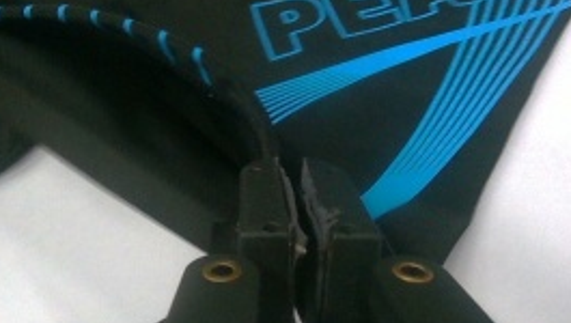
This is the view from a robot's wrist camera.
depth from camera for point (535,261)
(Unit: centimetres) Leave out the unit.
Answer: 16.0
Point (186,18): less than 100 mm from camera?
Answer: no
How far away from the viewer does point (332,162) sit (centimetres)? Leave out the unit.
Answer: 18.2
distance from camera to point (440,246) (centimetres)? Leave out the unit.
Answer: 16.0
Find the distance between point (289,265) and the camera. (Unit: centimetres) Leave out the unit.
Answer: 7.9
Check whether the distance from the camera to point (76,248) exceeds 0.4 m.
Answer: no
